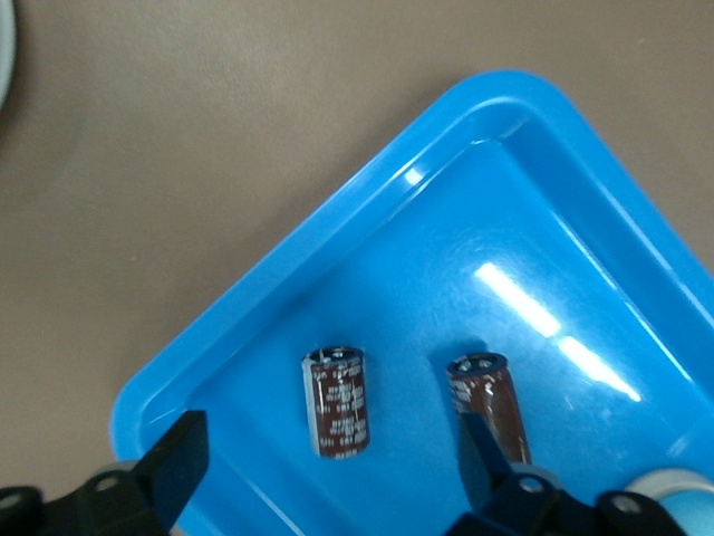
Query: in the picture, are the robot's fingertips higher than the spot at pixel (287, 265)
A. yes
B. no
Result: B.
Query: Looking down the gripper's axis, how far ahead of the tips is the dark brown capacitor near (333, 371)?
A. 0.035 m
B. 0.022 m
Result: A.
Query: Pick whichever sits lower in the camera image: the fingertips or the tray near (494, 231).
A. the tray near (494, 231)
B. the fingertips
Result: B.
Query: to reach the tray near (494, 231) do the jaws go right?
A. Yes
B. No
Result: A.
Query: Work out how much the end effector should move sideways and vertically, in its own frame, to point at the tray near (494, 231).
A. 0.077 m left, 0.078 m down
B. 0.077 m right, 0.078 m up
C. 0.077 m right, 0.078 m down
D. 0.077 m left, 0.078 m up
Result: B.
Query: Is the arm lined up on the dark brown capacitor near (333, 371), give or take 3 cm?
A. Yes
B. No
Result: A.
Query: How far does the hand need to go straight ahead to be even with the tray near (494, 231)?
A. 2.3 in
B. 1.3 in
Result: A.
